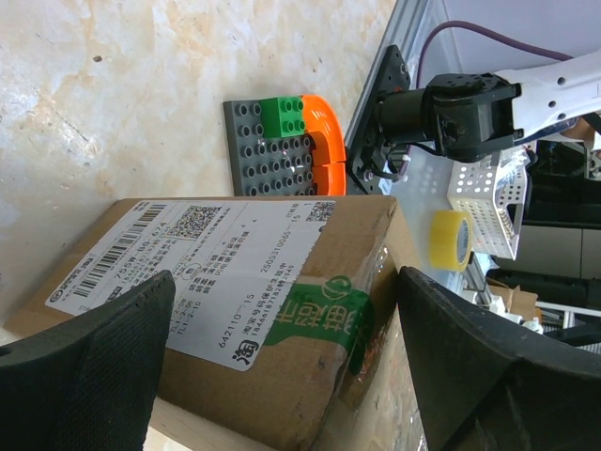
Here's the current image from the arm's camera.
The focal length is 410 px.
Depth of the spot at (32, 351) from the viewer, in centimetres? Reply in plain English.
The depth is 7.3 centimeters.
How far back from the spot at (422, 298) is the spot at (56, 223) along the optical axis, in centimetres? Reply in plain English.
Estimated 9.6 centimeters.
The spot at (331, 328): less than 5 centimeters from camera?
no
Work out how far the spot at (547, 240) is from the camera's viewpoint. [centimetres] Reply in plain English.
Approximately 445.3 centimeters.
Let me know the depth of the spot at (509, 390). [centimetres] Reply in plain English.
Close to 7.6 centimeters.
